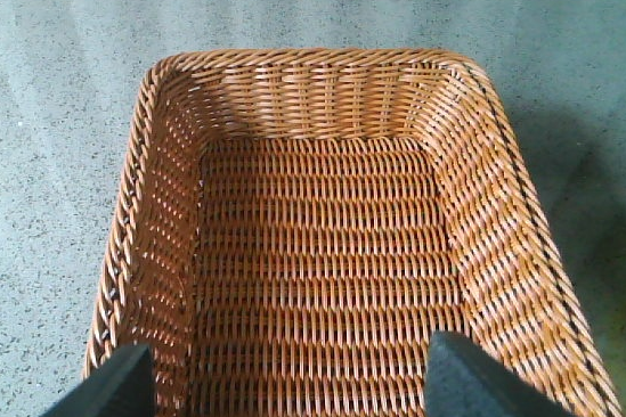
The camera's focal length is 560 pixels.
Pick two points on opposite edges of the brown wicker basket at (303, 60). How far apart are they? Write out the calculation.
True size ≈ 24.2 cm
Edge pixels: (98, 288), (571, 288)
Apparent size = 571 - 98 = 473 px
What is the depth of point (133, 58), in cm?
50.6
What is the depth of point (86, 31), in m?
0.528
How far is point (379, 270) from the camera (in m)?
0.363
